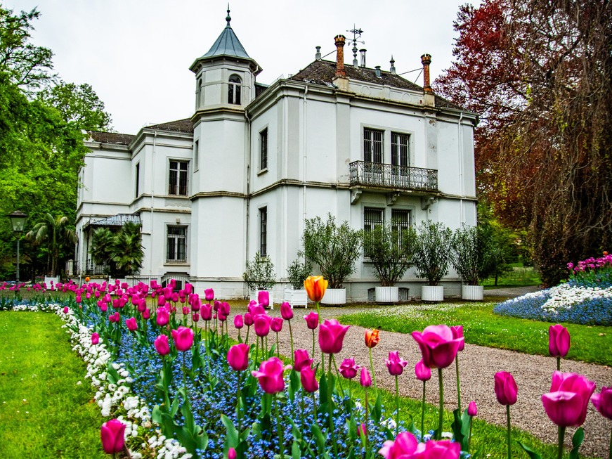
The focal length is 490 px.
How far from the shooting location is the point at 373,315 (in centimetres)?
1166

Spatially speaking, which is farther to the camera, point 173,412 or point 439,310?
point 439,310

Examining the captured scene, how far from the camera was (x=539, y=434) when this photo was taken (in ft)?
12.3

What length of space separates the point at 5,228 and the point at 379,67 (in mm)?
27821

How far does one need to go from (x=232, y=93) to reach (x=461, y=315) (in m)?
14.1

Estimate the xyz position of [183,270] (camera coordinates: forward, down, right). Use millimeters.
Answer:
(24033, 2058, -6111)

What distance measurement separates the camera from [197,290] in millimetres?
19382

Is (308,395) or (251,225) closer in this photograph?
(308,395)

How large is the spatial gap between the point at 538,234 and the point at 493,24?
1193 cm

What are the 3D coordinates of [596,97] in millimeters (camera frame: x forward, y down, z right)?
(9440, -2532, 5572)

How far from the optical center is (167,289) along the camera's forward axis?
18.0 ft

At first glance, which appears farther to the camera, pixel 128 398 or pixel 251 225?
pixel 251 225

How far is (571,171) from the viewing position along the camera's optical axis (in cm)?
1026

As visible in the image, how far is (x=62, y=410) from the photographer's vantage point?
13.4 feet

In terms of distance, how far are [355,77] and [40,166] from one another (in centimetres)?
1312

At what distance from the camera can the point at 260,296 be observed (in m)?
3.83

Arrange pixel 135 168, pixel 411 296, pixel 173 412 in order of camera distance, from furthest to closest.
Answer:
pixel 135 168, pixel 411 296, pixel 173 412

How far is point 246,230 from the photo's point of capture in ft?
66.1

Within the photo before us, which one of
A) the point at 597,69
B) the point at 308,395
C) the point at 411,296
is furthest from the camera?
the point at 411,296

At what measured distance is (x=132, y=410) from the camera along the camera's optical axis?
11.7 ft

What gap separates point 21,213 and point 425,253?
46.7 ft

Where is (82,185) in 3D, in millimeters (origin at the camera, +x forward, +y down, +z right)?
(23416, -2153, -10863)

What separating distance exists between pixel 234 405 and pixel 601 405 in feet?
8.40
